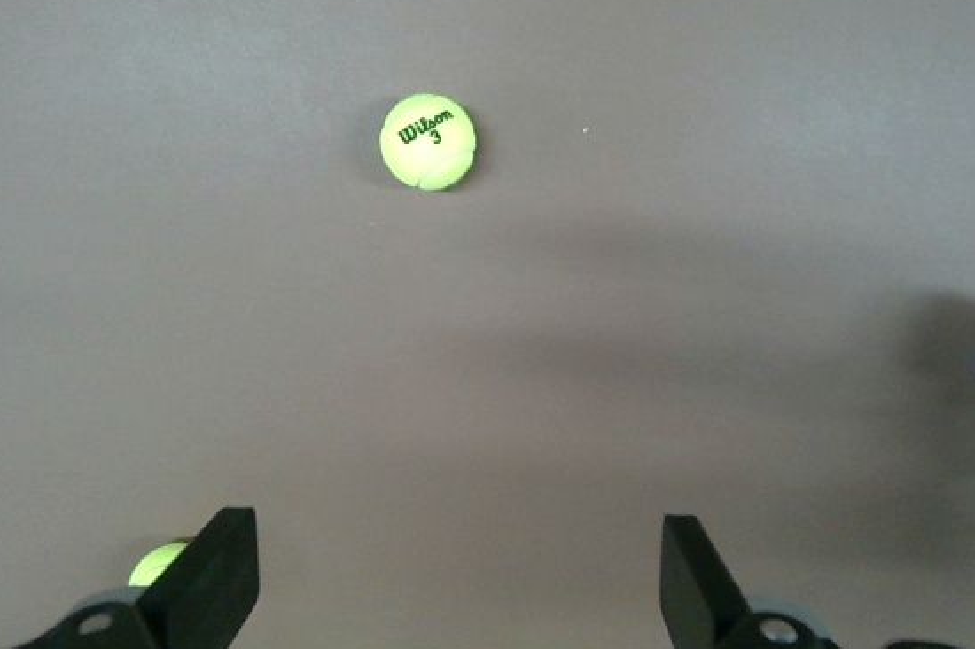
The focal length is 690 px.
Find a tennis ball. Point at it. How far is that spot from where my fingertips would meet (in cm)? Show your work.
Where the fingertips would meet: at (460, 553), depth ≈ 16.4 cm
Tennis ball: at (426, 142), depth ≈ 47.5 cm
Ahead = object depth − fingertip depth = 47.5 − 16.4 = 31.1 cm
Right of the fingertips ≈ -4.3 cm
Down from the fingertips ≈ -16.6 cm
Distance = √(ahead² + right² + down²) = √(31.1² + (-4.3)² + (-16.6)²) = 35.5 cm
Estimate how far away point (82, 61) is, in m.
0.506
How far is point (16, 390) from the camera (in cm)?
55.2
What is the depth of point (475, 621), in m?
0.622
